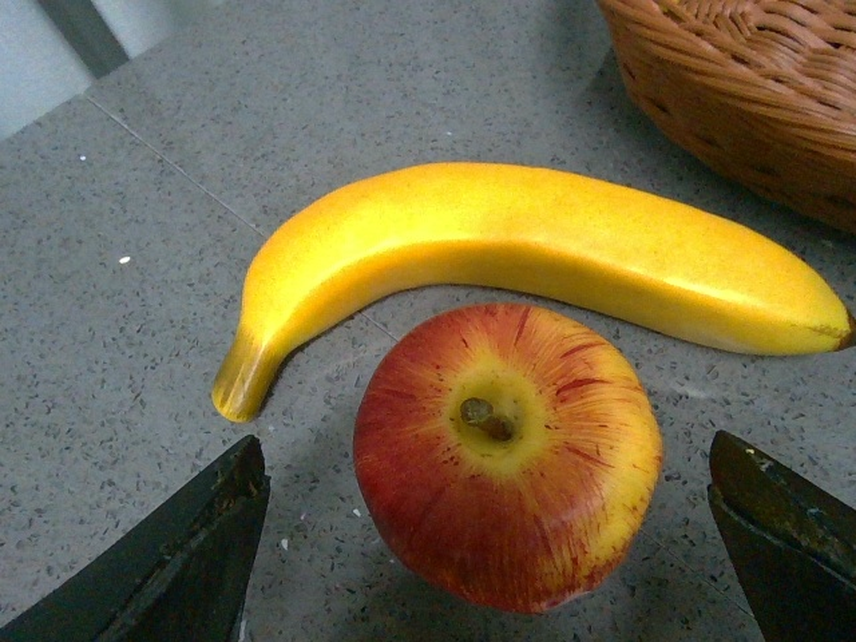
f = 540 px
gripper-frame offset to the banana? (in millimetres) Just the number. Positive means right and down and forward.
(24, -8, 78)

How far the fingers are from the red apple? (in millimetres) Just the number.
9

